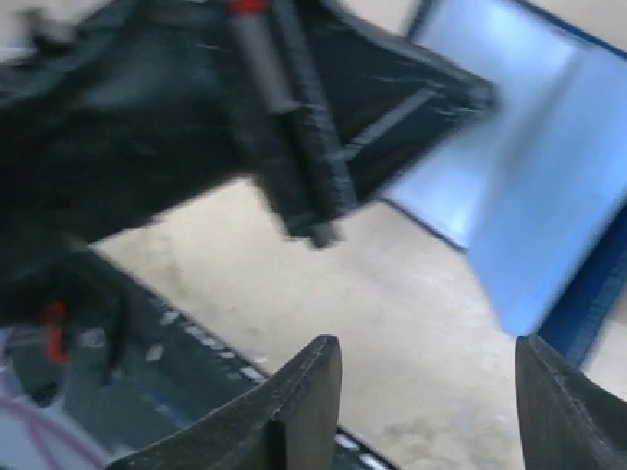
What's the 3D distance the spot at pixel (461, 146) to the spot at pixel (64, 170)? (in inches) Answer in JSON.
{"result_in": 6.0}

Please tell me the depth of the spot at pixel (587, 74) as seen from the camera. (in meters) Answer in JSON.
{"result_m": 0.217}

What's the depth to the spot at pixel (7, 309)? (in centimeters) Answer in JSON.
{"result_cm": 45.5}

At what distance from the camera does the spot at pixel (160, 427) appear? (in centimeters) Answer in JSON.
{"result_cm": 41.8}

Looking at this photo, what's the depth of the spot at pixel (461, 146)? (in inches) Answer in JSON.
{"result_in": 10.4}

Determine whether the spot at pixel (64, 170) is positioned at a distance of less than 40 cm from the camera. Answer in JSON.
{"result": true}

